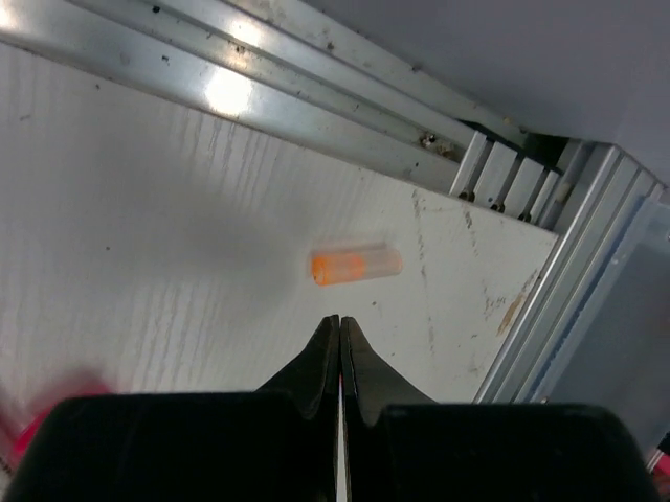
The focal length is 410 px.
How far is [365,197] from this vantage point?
17.7cm

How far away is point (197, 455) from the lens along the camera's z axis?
32 millimetres

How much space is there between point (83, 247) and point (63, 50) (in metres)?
0.059

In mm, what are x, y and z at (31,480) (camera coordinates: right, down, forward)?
(-23, 17, 30)

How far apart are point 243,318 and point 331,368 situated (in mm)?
75

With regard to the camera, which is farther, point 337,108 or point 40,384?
point 337,108

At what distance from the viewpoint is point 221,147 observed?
0.140m

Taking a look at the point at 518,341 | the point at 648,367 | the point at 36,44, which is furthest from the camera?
the point at 648,367

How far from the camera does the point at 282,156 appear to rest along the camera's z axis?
0.496 feet

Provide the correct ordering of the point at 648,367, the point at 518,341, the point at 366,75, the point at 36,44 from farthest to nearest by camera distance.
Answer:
1. the point at 648,367
2. the point at 518,341
3. the point at 366,75
4. the point at 36,44

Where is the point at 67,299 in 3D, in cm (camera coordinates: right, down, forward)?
(-9.1, 1.4, 13.4)

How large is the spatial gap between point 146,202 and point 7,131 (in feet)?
0.129

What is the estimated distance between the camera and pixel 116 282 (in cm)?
14.0

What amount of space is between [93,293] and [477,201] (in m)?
0.194

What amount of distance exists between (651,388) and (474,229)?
418 millimetres

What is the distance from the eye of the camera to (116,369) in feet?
0.499

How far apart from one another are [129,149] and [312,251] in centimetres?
7.8

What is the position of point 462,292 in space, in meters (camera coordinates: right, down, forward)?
(0.068, 0.020, 0.235)

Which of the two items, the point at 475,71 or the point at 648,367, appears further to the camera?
the point at 648,367

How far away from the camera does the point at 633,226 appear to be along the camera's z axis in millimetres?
290

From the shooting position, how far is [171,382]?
16.5 centimetres

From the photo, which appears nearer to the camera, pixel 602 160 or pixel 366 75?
pixel 366 75

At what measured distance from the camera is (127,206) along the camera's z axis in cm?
13.2
